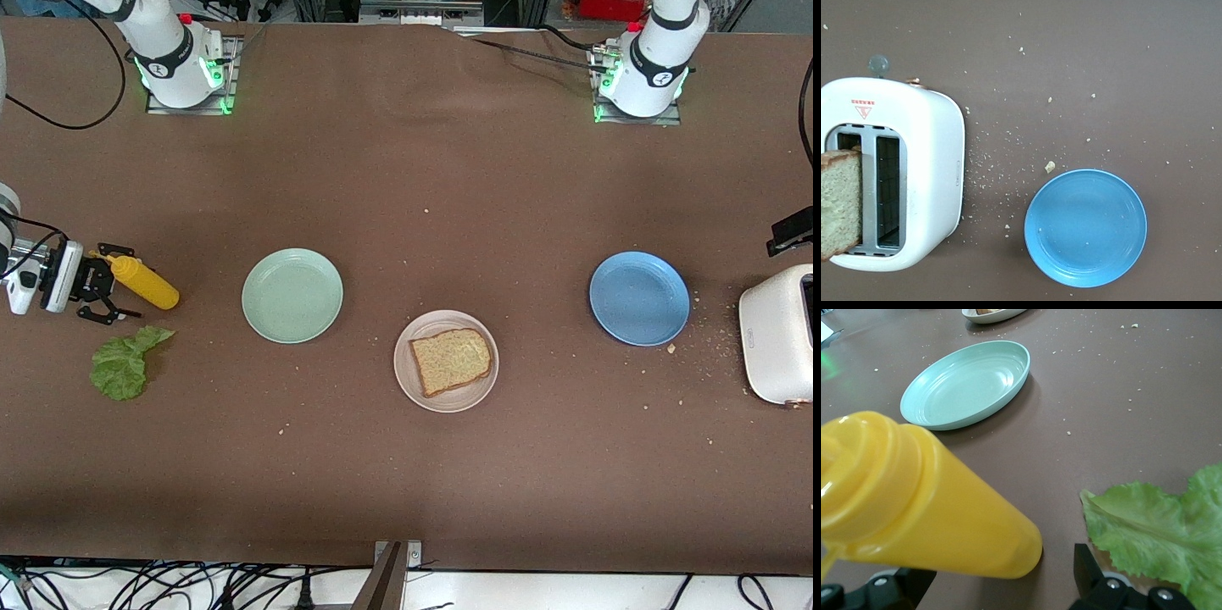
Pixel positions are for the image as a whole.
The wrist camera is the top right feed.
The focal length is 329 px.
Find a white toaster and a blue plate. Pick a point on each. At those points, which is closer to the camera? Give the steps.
White toaster: pixel (918, 153), depth ≈ 36.1 cm
Blue plate: pixel (1085, 227), depth ≈ 54.6 cm
Compare the depths: 36.1 < 54.6
Answer: white toaster
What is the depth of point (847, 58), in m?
0.486
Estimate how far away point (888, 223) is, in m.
0.401
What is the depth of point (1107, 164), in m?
0.535
